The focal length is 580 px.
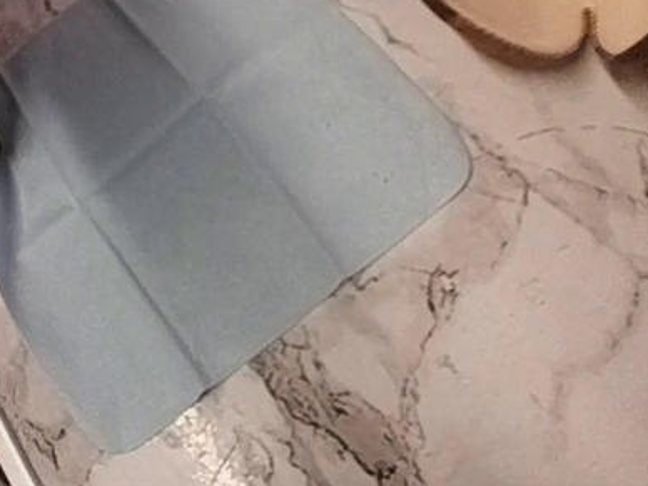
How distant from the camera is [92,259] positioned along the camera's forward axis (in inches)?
6.23

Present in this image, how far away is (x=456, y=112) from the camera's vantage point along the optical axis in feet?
0.517

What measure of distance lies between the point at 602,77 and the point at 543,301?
70 mm

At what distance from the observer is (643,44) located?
4.64 inches

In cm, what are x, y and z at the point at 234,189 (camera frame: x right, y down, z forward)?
(-2.5, -1.5, 15.9)

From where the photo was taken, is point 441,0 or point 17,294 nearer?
point 441,0

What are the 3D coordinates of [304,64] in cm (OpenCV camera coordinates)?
(-0.5, -5.3, 16.5)

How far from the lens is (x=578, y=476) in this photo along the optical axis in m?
0.136

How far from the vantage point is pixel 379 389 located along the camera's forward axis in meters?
0.146

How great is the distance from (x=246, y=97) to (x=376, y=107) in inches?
1.49

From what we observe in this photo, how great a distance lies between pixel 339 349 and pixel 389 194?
0.043 m

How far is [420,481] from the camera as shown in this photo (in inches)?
5.51

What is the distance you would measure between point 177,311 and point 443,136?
0.088m

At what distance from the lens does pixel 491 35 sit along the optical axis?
0.134 m

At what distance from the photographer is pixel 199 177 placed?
0.160m

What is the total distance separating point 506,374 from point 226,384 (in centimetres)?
7.4

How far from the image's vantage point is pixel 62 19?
178 millimetres

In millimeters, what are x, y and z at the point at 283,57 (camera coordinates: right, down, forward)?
(-11, -55, 166)

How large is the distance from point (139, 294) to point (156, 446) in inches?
1.70

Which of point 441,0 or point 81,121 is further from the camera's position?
point 81,121
